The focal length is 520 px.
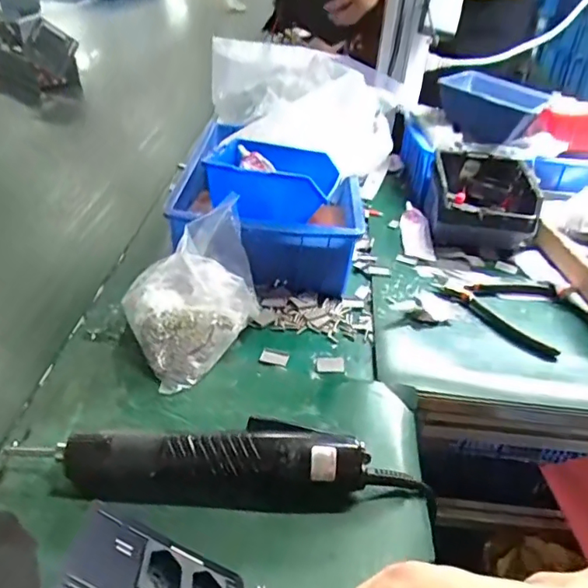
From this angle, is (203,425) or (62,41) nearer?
(203,425)

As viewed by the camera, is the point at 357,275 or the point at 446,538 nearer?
the point at 357,275

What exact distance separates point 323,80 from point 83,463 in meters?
0.573

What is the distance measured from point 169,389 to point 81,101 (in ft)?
2.683

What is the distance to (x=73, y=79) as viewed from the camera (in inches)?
39.41

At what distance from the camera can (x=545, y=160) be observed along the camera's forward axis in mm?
692

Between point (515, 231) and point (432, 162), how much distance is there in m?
0.154

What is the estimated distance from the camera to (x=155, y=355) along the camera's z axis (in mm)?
432

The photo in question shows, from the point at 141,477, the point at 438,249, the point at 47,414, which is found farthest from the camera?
the point at 438,249

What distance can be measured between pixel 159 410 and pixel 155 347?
0.053 metres

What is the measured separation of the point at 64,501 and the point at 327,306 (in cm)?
29.5

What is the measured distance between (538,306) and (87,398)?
459 millimetres

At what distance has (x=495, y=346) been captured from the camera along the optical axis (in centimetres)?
50.8

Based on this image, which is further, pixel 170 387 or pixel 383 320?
pixel 383 320

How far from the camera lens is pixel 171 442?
0.343 meters

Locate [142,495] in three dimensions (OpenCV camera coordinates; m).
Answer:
(-0.099, 0.131, 0.340)

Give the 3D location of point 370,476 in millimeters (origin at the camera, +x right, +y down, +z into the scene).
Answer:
(52, 125, 357)

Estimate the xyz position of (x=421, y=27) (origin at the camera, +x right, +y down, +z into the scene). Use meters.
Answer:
(0.161, -0.335, 0.657)

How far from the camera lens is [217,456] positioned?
1.120 ft

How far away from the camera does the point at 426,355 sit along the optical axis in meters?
0.492

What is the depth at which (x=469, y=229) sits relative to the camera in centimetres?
62.8

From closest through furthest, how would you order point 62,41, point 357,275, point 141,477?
1. point 141,477
2. point 357,275
3. point 62,41

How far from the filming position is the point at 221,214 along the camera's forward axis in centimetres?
48.7
